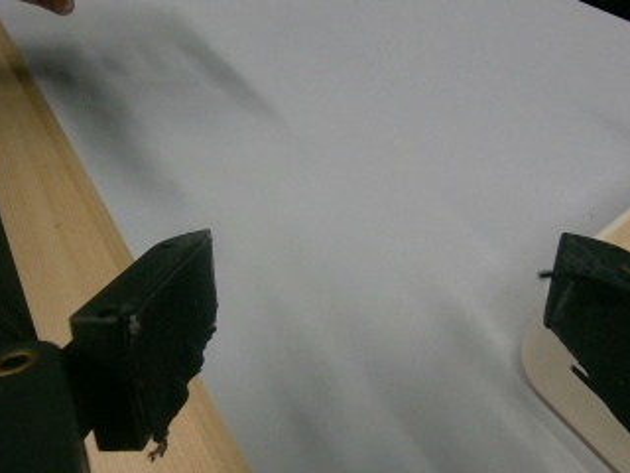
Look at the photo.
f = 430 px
For this image, determine the depth of the surface at 361,450. No need to be exact. -> About 168 millimetres
For this image, determine the depth of the surface at 440,62. No need to be exact. -> About 354 millimetres
For this image, determine the depth of the surface at 130,290. No need to be exact. -> About 69 millimetres
